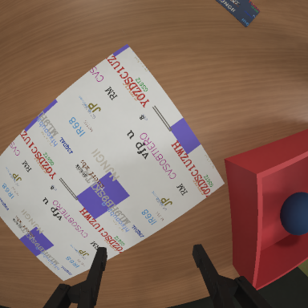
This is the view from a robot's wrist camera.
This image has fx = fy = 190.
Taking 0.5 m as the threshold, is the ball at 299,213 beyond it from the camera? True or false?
False.
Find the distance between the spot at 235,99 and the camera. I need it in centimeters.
21.7 cm.
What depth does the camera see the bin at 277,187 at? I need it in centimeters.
24.5 cm.
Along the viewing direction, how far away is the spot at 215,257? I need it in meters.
0.258 m.
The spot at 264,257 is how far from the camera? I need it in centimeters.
25.0 cm.
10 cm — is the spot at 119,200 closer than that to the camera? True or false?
False.
